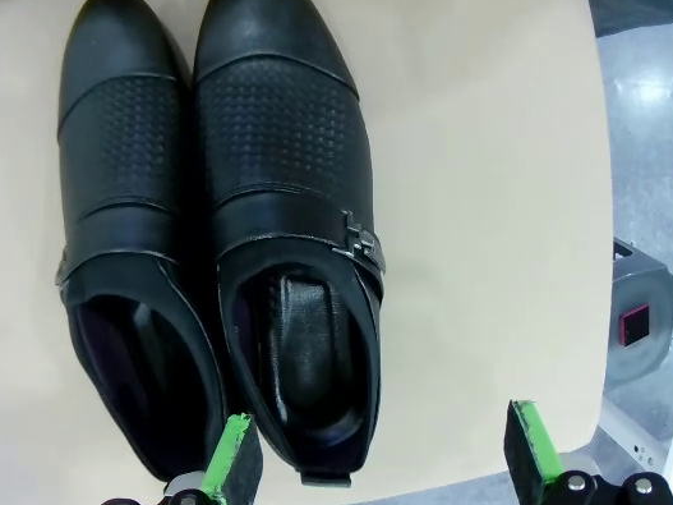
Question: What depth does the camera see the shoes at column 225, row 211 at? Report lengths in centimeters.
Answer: 18.4 centimeters

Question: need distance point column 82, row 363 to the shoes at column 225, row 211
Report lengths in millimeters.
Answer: 101 millimeters

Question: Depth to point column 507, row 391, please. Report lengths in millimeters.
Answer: 306 millimeters

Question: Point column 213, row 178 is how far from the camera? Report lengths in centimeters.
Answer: 19.7 centimeters

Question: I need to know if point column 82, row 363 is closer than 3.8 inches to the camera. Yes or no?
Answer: No

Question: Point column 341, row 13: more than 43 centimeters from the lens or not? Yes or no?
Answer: No

